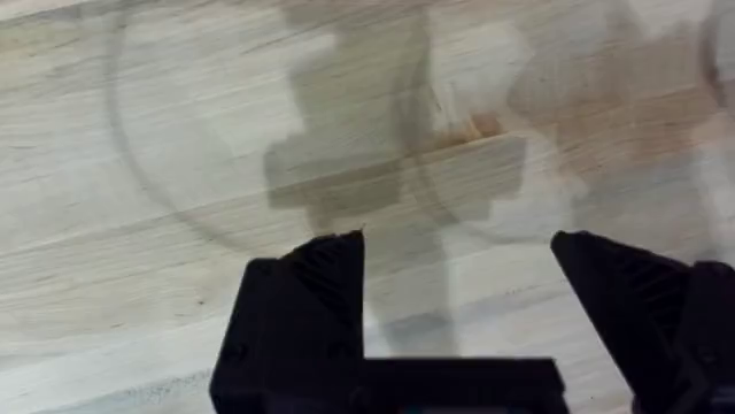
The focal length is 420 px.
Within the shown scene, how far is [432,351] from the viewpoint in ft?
1.217

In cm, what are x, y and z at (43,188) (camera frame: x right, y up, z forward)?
(-21.5, 1.6, 28.0)

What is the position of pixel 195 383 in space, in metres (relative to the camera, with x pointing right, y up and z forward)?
(-0.142, -0.145, 0.354)

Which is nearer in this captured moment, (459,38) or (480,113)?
(459,38)

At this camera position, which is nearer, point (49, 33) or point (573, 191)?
point (49, 33)

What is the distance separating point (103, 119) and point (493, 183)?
0.896 ft

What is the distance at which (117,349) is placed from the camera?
33.2cm

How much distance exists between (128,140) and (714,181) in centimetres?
44.7

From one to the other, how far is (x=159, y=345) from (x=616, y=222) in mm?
385

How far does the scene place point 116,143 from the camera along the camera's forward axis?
275 millimetres

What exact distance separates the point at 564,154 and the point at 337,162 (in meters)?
0.172

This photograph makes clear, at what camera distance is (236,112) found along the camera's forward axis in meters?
0.277

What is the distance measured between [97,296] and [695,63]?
0.472 m

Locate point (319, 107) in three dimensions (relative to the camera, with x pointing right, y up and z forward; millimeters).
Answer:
(-30, 70, 282)

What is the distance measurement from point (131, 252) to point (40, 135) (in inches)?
3.73

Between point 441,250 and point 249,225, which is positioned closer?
point 249,225

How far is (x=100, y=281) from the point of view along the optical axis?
0.309m

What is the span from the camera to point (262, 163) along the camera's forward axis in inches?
11.49

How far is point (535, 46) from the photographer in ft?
0.933

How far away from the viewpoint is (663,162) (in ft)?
1.080

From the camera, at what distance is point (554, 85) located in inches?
11.66
